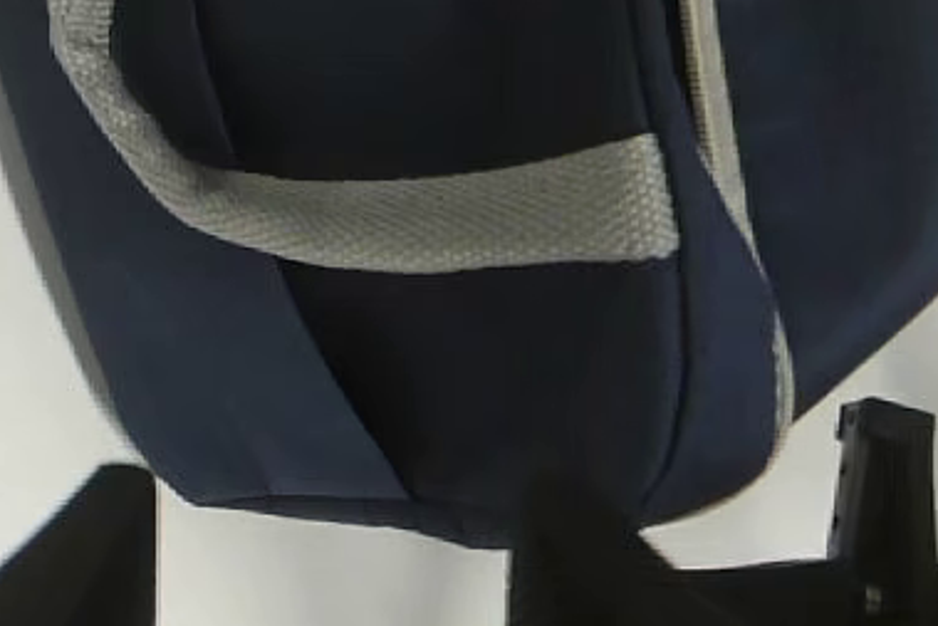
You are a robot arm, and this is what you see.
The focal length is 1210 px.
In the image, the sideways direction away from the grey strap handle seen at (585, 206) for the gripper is left.
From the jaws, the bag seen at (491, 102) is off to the right as seen in the photo.
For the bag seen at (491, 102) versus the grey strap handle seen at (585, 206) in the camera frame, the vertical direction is up.
